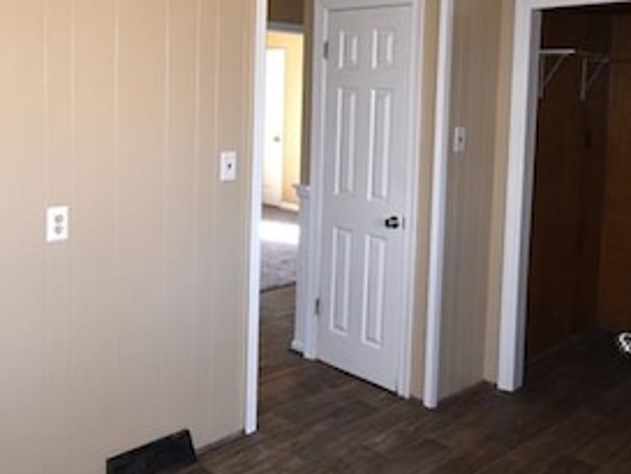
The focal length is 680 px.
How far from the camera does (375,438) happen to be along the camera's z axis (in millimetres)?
3363

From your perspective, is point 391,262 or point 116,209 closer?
point 116,209

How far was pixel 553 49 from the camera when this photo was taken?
12.9 feet

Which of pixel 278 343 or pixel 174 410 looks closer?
pixel 174 410

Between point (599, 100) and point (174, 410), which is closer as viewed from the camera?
point (174, 410)

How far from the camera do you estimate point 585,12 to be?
4.26m

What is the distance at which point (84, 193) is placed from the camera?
2540mm

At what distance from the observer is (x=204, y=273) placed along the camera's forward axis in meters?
3.01

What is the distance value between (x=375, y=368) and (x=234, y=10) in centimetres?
208

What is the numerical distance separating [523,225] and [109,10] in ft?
7.92

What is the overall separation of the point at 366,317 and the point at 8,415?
1.94m

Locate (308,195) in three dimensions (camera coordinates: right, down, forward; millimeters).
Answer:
(-43, -260, 4048)

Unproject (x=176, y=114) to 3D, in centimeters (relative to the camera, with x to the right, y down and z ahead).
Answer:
(-57, -51, 275)

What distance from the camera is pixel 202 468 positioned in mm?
3044

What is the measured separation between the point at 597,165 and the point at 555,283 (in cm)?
89

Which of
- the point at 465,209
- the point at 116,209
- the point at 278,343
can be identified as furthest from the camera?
the point at 278,343

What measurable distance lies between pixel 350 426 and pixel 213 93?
1730 mm

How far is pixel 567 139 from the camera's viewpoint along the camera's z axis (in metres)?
4.30

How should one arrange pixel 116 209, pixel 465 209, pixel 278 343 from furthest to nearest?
pixel 278 343 → pixel 465 209 → pixel 116 209

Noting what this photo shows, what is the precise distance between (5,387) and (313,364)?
201 cm

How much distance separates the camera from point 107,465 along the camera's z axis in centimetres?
282

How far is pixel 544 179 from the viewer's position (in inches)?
163

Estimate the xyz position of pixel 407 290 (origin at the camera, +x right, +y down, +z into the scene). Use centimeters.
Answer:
(47, 26, 360)
